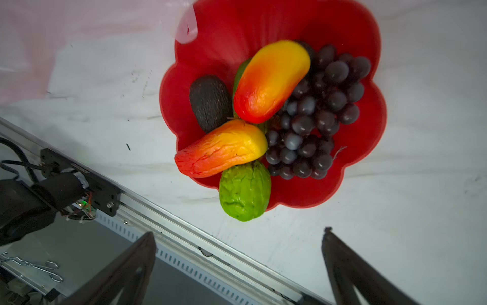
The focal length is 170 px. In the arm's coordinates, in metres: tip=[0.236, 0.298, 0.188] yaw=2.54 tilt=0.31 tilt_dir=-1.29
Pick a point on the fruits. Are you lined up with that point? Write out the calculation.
Fruits: at (316, 119)
Spot straight below the gripper: (257, 167)
Offset right in the picture ~ 0.053 m
Offset up in the picture ~ 0.053 m
Picture right, in the arm's axes = (cos(yaw), sin(yaw)) = (cos(2.54), sin(2.54)) = (-0.824, 0.566)
Picture up, in the arm's axes = (-sin(yaw), cos(yaw)) = (-0.566, -0.824)
Move = offset right * picture right + offset up * picture up = 0.053 * (-0.824, 0.566) + 0.053 * (-0.566, -0.824) = (-0.074, -0.014) m
Goal = tip + move = (0.236, 0.298) + (-0.074, -0.014) = (0.162, 0.284) m
Distance to move = sqrt((-0.074)**2 + (-0.014)**2) = 0.075 m
Lined up (within 0.02 m)? 0.075 >= 0.02, so no
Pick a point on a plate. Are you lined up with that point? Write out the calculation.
Plate: at (355, 32)
Spot straight below the gripper: (257, 167)
Offset right in the picture ~ 0.088 m
Offset up in the picture ~ 0.127 m
Picture right, in the arm's axes = (cos(yaw), sin(yaw)) = (cos(2.54), sin(2.54)) = (-0.824, 0.566)
Picture up, in the arm's axes = (-sin(yaw), cos(yaw)) = (-0.566, -0.824)
Move = offset right * picture right + offset up * picture up = 0.088 * (-0.824, 0.566) + 0.127 * (-0.566, -0.824) = (-0.144, -0.055) m
Goal = tip + move = (0.236, 0.298) + (-0.144, -0.055) = (0.092, 0.243) m
Distance to move = sqrt((-0.144)**2 + (-0.055)**2) = 0.154 m
Lined up (within 0.02 m)? 0.154 >= 0.02, so no
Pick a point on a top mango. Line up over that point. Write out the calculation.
Top mango: at (271, 79)
Spot straight below the gripper: (257, 167)
Offset right in the picture ~ 0.012 m
Offset up in the picture ~ 0.086 m
Picture right, in the arm's axes = (cos(yaw), sin(yaw)) = (cos(2.54), sin(2.54)) = (-0.824, 0.566)
Picture up, in the arm's axes = (-sin(yaw), cos(yaw)) = (-0.566, -0.824)
Move = offset right * picture right + offset up * picture up = 0.012 * (-0.824, 0.566) + 0.086 * (-0.566, -0.824) = (-0.059, -0.064) m
Goal = tip + move = (0.236, 0.298) + (-0.059, -0.064) = (0.177, 0.234) m
Distance to move = sqrt((-0.059)**2 + (-0.064)**2) = 0.087 m
Lined up to begin with (within 0.02 m)? 0.087 >= 0.02, so no
